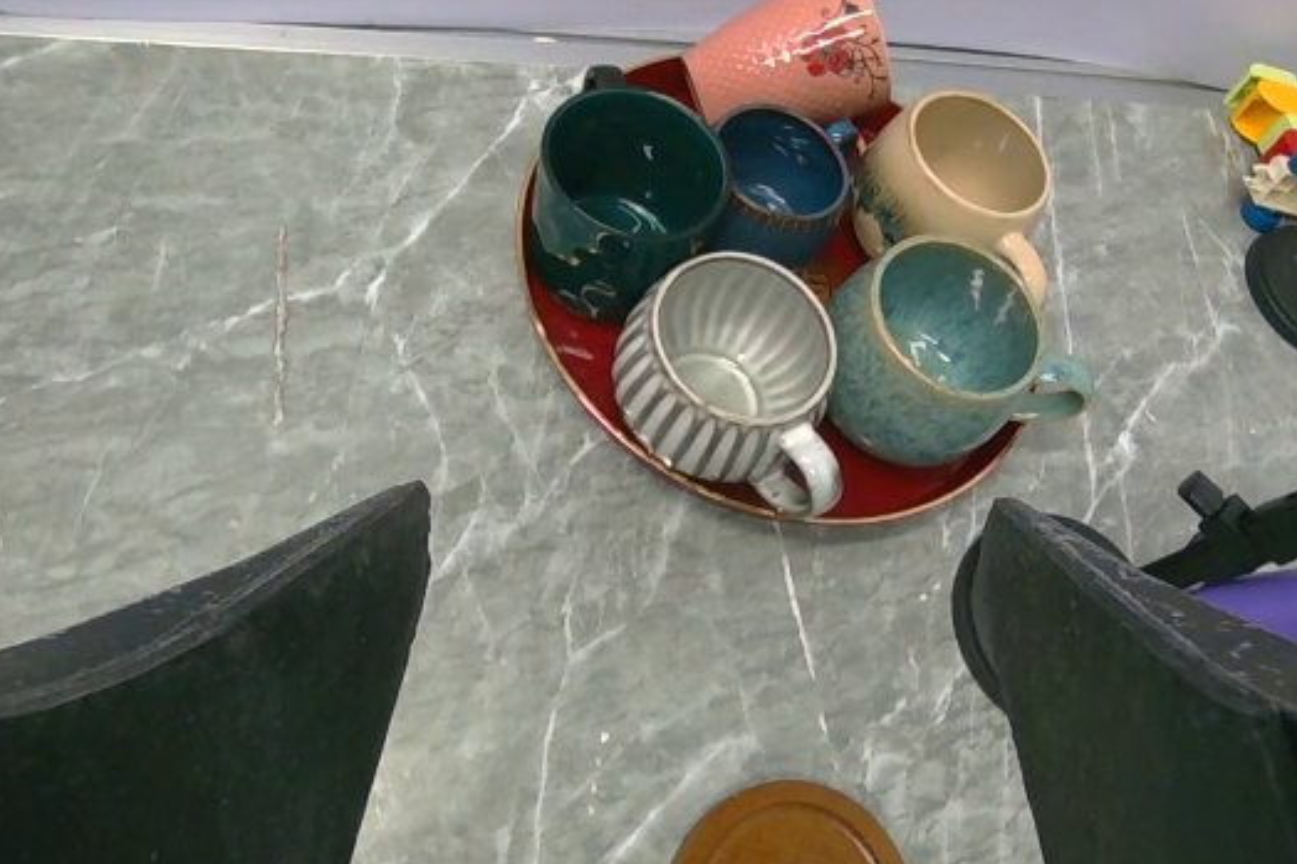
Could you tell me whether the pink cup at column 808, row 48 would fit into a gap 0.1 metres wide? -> yes
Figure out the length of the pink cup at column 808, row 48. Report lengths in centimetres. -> approximately 10.5 centimetres
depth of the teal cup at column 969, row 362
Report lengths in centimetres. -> approximately 50.0 centimetres
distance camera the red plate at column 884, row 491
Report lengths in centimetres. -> approximately 49.3 centimetres
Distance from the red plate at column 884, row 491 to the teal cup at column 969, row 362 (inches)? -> approximately 3.1 inches
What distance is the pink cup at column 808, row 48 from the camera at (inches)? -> approximately 20.4 inches
